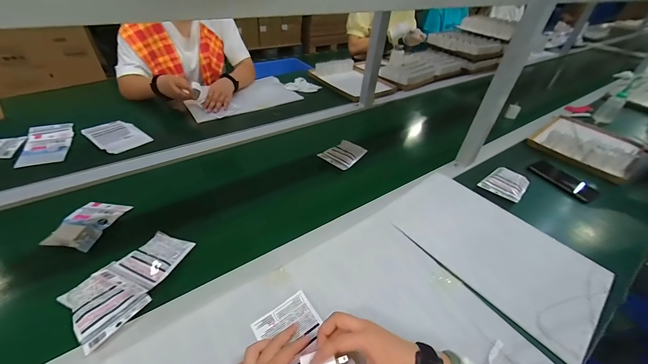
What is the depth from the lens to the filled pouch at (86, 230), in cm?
56.6
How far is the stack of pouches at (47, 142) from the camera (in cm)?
76.6
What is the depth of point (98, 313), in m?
0.432
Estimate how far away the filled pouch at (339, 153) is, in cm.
81.8
